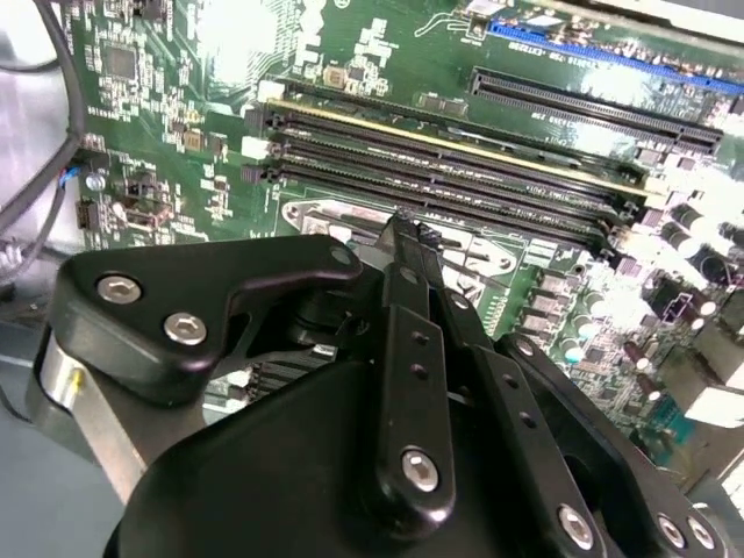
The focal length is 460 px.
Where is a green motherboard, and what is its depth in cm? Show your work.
Location: (566, 144)
Edges: (88, 113), (730, 259)
Apparent span = sqrt((730 - 88)^2 + (259 - 113)^2) = 658 px
True span ≈ 26.7 cm
Distance = focal length * true span / apparent span = 460 * 26.7 / 658 = 18.7 cm
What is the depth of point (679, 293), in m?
0.188
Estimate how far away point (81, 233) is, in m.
0.230
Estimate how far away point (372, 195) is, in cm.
18.6
